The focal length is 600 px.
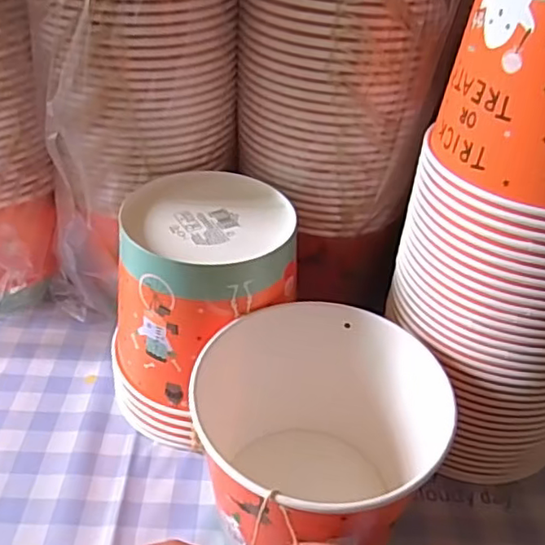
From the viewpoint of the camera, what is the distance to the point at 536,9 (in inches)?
11.96

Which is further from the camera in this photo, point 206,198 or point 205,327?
point 206,198

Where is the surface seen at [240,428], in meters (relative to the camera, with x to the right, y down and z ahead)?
(-0.025, 0.126, 0.480)

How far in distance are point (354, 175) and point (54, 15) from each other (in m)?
0.251

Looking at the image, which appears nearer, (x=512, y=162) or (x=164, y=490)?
(x=512, y=162)

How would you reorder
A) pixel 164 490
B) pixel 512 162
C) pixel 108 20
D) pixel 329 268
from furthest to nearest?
pixel 329 268, pixel 164 490, pixel 108 20, pixel 512 162

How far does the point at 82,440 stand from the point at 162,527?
10.7 cm

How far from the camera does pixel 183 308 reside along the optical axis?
1.380ft

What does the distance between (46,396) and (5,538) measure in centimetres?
13.2

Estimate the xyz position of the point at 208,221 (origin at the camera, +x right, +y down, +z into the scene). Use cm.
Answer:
(-4.9, -4.0, 46.3)

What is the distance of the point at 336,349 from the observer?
0.454 m

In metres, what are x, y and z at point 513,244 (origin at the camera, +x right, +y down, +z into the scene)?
(0.146, -0.017, 0.360)

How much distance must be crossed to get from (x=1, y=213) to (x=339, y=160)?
0.304 m

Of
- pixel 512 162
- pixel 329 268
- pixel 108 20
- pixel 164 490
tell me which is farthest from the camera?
pixel 329 268

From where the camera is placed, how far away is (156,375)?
46.0 cm

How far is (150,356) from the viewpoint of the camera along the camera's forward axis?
1.492 ft

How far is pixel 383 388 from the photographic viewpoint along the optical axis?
45.0 cm

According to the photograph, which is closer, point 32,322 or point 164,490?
point 164,490

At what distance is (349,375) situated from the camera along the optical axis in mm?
458

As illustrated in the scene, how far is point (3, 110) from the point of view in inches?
19.40

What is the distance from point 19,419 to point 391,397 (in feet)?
1.027

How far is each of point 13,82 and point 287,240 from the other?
0.263m

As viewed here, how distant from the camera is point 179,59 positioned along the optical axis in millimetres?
432
